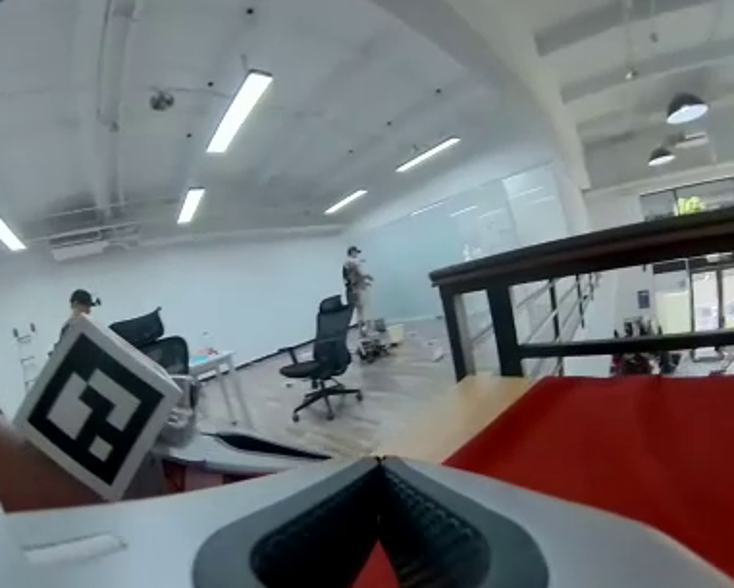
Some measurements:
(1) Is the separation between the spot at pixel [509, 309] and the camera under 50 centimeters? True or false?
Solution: False.
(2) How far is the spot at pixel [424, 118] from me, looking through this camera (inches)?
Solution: 182.5 inches.
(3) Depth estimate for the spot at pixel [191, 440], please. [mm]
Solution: 149 millimeters.
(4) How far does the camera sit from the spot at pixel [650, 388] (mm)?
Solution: 339 millimeters.
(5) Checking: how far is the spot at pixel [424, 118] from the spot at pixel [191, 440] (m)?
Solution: 5.584 meters.
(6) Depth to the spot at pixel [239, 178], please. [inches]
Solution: 213.3 inches.
